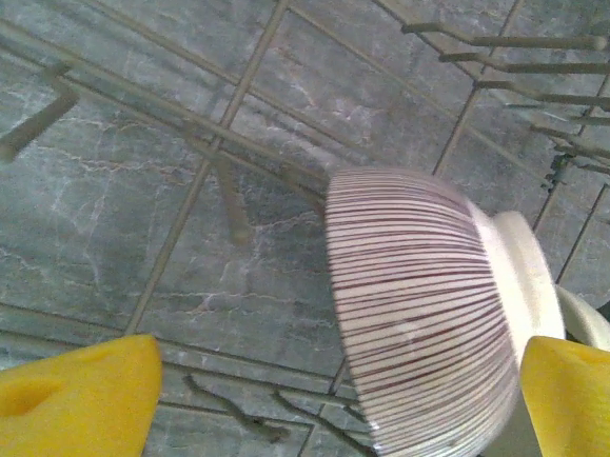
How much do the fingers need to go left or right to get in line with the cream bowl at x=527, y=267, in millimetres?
For the cream bowl at x=527, y=267: 59 millimetres to the right.

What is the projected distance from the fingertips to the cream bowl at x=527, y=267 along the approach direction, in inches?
1.6 inches in the pointing direction.

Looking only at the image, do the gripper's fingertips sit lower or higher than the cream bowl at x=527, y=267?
In the image, the gripper's fingertips appear lower than the cream bowl at x=527, y=267.

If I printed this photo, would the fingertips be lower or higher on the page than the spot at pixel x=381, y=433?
The fingertips are higher in the photo.

